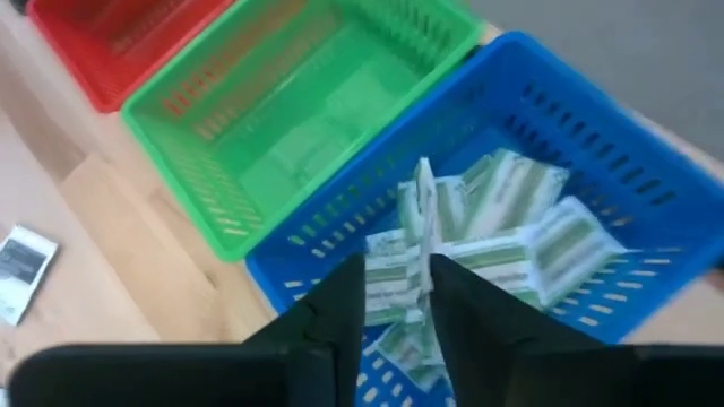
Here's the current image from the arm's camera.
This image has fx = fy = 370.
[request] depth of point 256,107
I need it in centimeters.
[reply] Around 23.8 centimeters
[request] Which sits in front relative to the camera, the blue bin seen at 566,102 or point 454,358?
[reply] Point 454,358
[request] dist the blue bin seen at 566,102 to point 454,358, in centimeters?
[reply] Around 12.2 centimeters
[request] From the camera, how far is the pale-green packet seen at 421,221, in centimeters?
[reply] Around 17.3 centimeters
